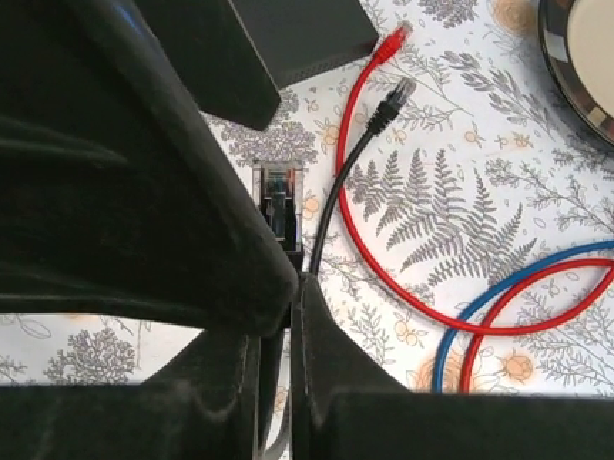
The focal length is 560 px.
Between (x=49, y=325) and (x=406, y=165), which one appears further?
(x=406, y=165)

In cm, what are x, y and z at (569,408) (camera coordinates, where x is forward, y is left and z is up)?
(3.5, -1.6, -1.1)

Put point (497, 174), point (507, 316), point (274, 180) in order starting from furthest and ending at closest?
point (497, 174), point (507, 316), point (274, 180)

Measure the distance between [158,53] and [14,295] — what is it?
0.127ft

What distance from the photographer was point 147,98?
6.5cm

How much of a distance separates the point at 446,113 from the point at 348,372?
385 mm

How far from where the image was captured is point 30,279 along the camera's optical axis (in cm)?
7.7

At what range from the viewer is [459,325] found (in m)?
0.38

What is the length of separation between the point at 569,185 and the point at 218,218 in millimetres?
424

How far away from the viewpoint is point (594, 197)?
442 millimetres

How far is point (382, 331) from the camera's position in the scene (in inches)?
15.16

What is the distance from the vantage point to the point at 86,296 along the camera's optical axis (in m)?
0.08

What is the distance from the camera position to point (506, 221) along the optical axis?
42.3 centimetres

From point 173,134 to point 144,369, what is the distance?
0.31 m

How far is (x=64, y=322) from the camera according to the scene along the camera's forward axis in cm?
35.0

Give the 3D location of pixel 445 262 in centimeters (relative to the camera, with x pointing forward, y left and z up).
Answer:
(40.6, -9.9, -2.3)

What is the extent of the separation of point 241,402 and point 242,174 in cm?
33.5

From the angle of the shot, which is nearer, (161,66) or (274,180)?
(161,66)

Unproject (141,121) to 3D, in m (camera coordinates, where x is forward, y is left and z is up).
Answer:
(0.068, 0.020, 0.013)

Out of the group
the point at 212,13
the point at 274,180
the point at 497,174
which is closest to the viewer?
the point at 274,180

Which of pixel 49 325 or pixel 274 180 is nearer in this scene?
pixel 274 180

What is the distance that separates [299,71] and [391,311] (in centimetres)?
18.2

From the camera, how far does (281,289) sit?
8.9cm
